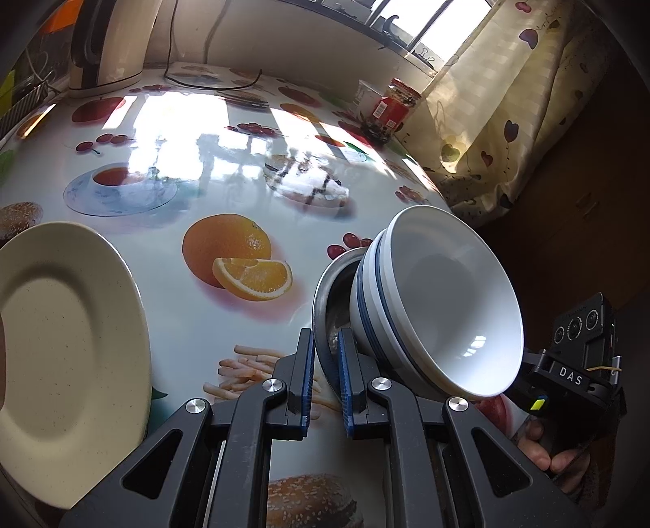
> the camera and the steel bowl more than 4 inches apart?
yes
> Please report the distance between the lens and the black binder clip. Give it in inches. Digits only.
can't see any black binder clip
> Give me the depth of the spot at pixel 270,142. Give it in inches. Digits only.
10.4
